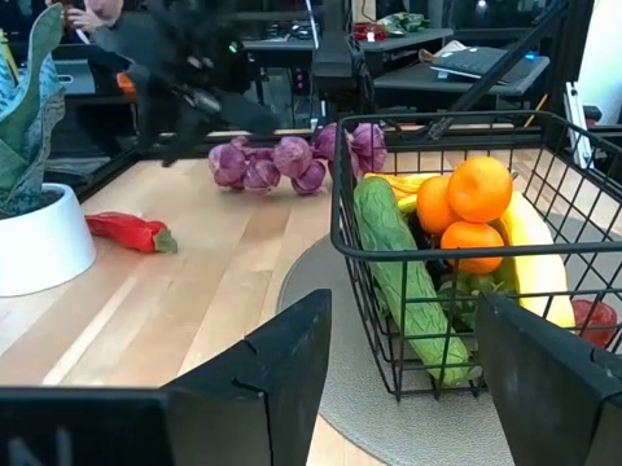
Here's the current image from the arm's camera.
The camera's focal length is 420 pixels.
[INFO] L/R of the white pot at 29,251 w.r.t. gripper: Left
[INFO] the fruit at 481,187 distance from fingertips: 197mm
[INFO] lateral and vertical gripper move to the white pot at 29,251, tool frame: Left 312mm; down 83mm
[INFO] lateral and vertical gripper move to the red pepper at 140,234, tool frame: Left 247mm; down 90mm
